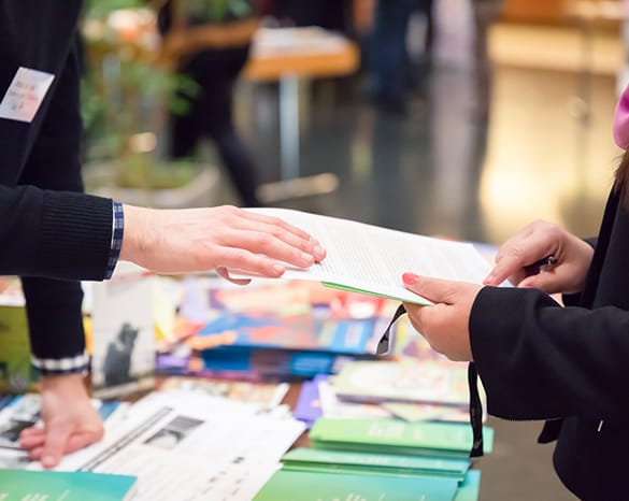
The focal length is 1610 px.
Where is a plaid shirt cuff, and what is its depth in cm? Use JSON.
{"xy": [115, 238], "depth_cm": 150.8}
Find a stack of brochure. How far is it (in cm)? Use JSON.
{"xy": [271, 328], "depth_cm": 197.5}
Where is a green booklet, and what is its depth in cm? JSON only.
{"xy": [372, 463], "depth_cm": 165.3}
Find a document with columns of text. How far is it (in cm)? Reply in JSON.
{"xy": [379, 257], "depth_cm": 157.0}
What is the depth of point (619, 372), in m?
1.394
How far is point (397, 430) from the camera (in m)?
1.717
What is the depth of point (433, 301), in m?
1.499
